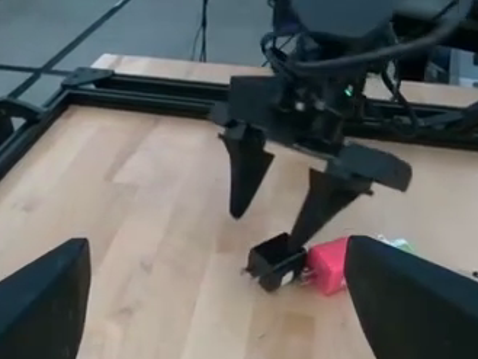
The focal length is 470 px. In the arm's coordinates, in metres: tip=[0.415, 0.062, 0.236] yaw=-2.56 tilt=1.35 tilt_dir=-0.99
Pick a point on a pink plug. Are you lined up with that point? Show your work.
Pink plug: pixel (329, 253)
Where the gripper would land if it went straight down: below the picture
Gap right in the picture ≈ 0.116 m
Gap up in the picture ≈ 0.209 m
Picture right, in the arm's axes = (cos(yaw), sin(yaw)) = (cos(-2.56), sin(-2.56)) = (-0.836, -0.549)
Picture up, in the arm's axes = (-sin(yaw), cos(yaw)) = (0.549, -0.836)
Move = gap right * picture right + gap up * picture up = 0.116 * (-0.836, -0.549) + 0.209 * (0.549, -0.836) = (0.018, -0.238) m
Goal = tip + move = (0.415, 0.062) + (0.018, -0.238) = (0.433, -0.176) m
Length of the move = sqrt(0.018^2 + (-0.238)^2) = 0.239 m
Lined up (within 0.02 m)? 0.239 >= 0.02, so no
